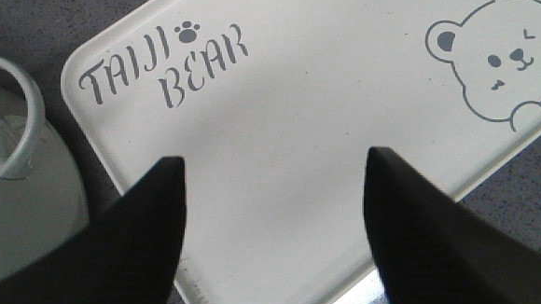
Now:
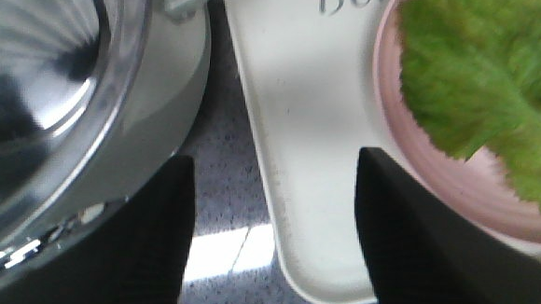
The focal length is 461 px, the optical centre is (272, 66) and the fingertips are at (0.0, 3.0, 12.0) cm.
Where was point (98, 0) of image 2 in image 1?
out of view
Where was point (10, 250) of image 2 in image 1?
out of view
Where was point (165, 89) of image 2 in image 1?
[46, 235]
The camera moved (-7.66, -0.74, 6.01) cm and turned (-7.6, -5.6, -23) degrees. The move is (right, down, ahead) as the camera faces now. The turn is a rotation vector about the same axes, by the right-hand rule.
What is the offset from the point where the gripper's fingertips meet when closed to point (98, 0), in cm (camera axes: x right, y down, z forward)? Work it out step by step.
Match in image 1: out of view, so can't triangulate
Estimated depth ≈ 29.3 cm
Right of the camera = (x - centre x) × depth / focal length = (98 - 272) × 29.3 / 461 = -11.1 cm
Down from the camera = (y - centre y) × depth / focal length = (0 - 66) × 29.3 / 461 = -4.2 cm
Offset = (right, down, depth) - fingertips = (-11.1, -4.2, 29.3) - (0.0, 3.0, 12.0) = (-11.1, -7.2, 17.3) cm
If I closed now, would that point be between the fingertips? no
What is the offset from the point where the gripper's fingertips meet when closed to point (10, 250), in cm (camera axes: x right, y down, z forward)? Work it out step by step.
Match in image 1: out of view, so can't triangulate
Estimated depth ≈ 18.3 cm
Right of the camera = (x - centre x) × depth / focal length = (10 - 272) × 18.3 / 461 = -10.4 cm
Down from the camera = (y - centre y) × depth / focal length = (250 - 66) × 18.3 / 461 = 7.3 cm
Offset = (right, down, depth) - fingertips = (-10.4, 7.3, 18.3) - (0.0, 3.0, 12.0) = (-10.4, 4.3, 6.3) cm
If I closed now, would that point be between the fingertips? no
